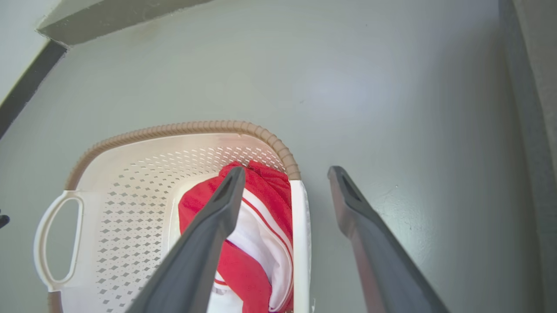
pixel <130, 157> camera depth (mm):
252
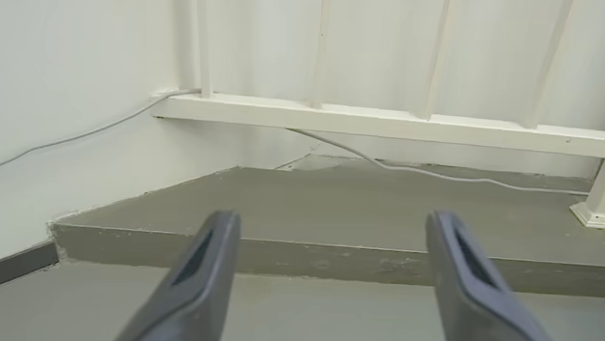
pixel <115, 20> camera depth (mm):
714
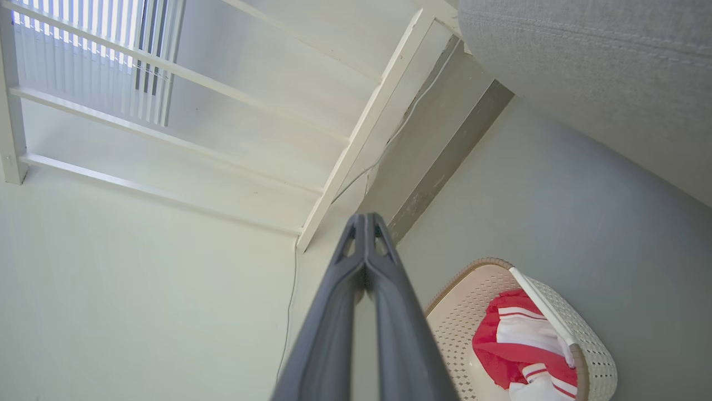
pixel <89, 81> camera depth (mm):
773
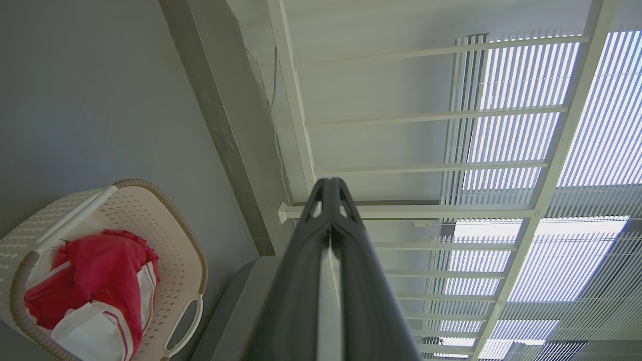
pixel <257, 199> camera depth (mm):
874
